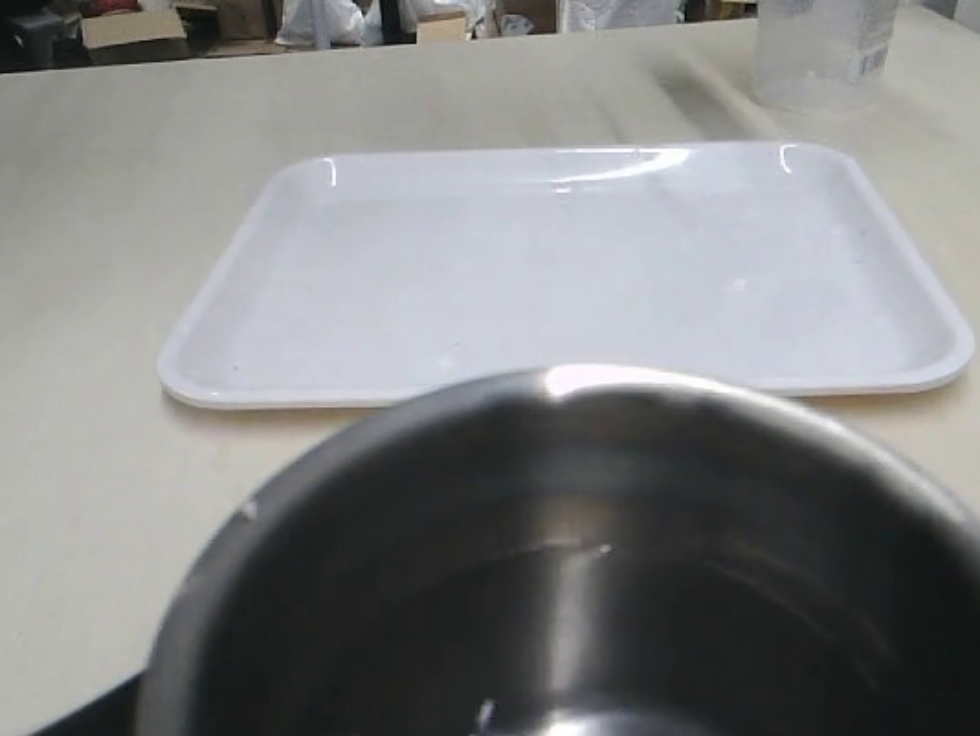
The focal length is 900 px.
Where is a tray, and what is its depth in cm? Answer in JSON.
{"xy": [386, 276], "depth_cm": 35.3}
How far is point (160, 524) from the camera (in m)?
0.245
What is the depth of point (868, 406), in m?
0.282
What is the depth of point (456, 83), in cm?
55.3
